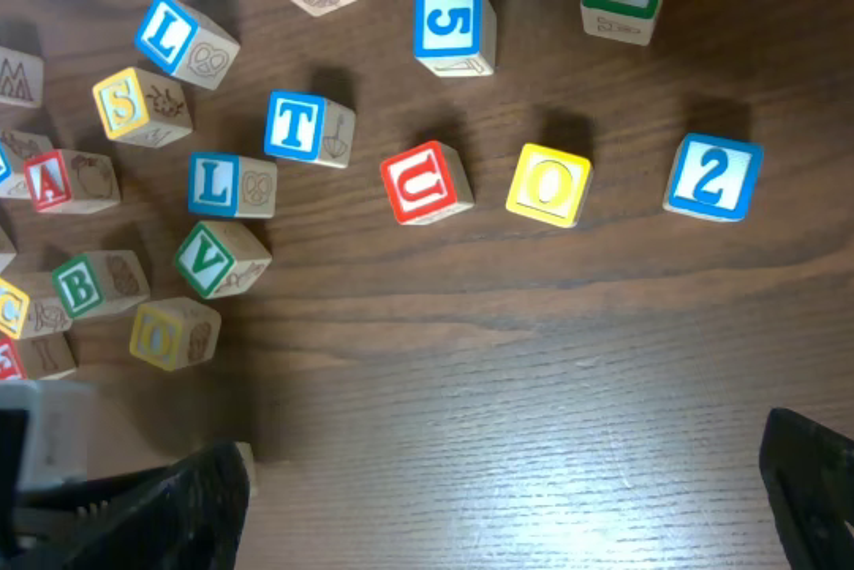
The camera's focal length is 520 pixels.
> In a mirrored copy of this image, which would be further right, the yellow block at (x=117, y=92) or the yellow-topped cube at (x=552, y=171)?
the yellow block
> If this shot were displayed mirrored, like a selfie preview, is the yellow-topped cube at (x=552, y=171) on the right or left of the yellow block at (x=117, y=92)?
left
